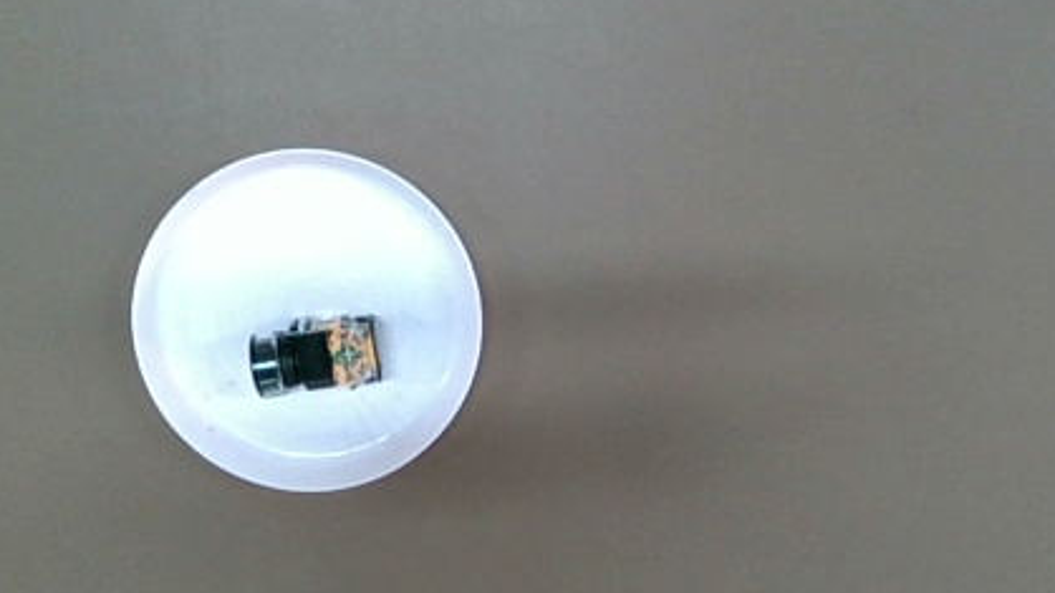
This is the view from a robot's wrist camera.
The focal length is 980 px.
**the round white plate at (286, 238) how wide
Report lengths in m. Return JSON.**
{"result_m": 0.186}

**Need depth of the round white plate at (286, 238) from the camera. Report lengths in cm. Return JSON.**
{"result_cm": 52.3}

